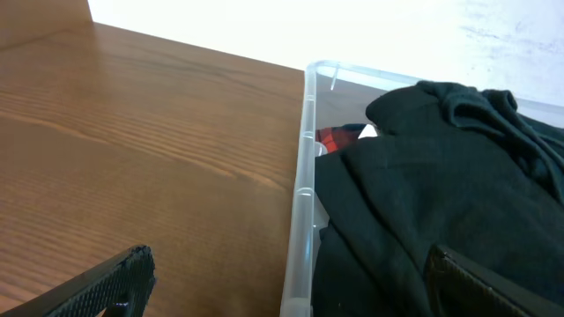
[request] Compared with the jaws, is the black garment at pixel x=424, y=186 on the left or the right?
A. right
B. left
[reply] A
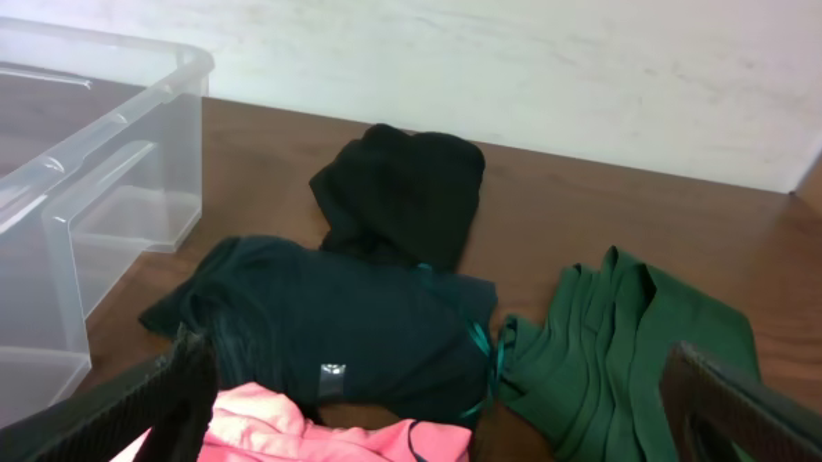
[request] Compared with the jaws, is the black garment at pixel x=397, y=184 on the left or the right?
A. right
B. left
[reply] B
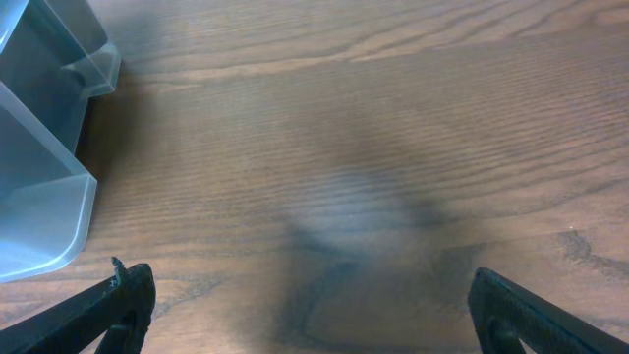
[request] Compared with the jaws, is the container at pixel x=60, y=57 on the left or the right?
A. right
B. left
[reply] B
